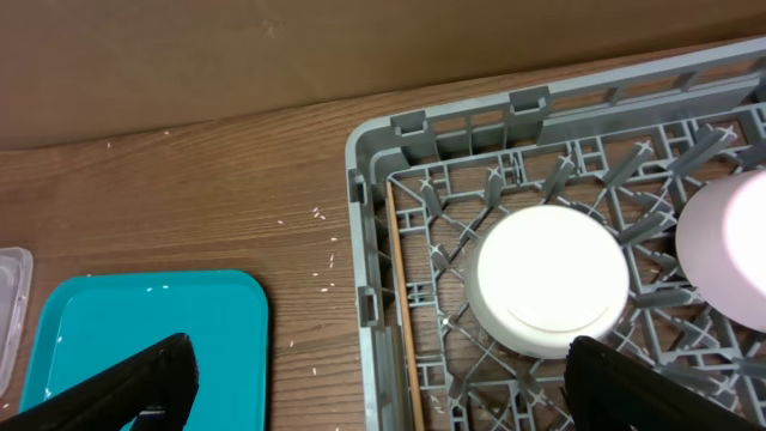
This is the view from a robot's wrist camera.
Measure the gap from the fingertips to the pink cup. The fingertips are 27.6 cm from the pink cup.
